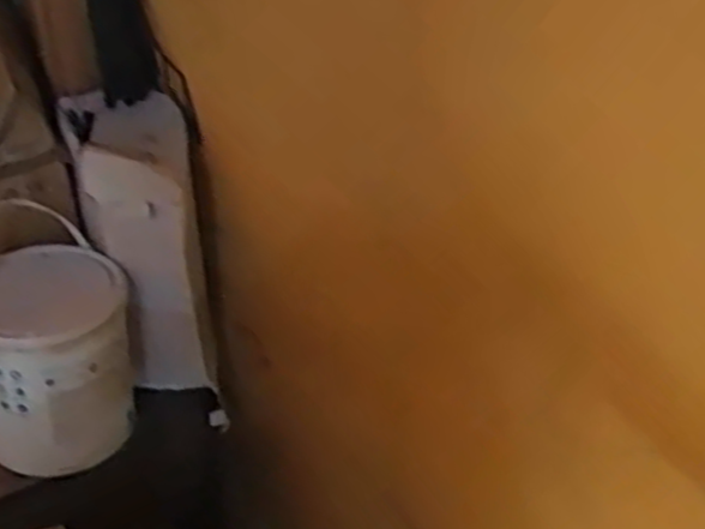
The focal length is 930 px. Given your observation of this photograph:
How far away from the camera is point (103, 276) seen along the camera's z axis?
3.550 ft

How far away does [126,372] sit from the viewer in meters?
1.15

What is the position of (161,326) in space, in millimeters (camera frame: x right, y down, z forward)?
(-230, 75, 1110)

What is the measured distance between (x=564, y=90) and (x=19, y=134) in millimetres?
605

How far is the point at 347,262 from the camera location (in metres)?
1.08

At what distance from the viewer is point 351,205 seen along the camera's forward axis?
41.57 inches

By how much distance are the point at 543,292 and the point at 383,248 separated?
18.8cm

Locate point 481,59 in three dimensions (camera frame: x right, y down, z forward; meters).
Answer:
(0.126, -0.200, 0.908)

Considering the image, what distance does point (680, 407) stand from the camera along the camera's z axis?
0.65 meters

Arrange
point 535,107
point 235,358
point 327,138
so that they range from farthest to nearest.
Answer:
point 235,358 → point 327,138 → point 535,107

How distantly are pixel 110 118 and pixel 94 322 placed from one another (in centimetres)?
24.9

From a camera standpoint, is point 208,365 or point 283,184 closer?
point 283,184

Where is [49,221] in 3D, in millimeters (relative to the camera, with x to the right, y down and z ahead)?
(-343, -49, 1044)

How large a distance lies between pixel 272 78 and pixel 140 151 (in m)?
0.18

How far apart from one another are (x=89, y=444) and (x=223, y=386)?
20.6 centimetres

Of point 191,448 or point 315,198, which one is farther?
point 191,448

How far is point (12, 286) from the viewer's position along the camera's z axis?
1.06 m

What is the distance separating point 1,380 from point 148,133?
0.33 meters

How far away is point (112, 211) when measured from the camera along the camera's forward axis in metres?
1.01

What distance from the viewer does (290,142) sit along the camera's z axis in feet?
3.36

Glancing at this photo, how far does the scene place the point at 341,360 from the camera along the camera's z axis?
3.750ft

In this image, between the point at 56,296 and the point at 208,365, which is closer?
the point at 56,296

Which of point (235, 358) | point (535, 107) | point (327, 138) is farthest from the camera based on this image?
point (235, 358)
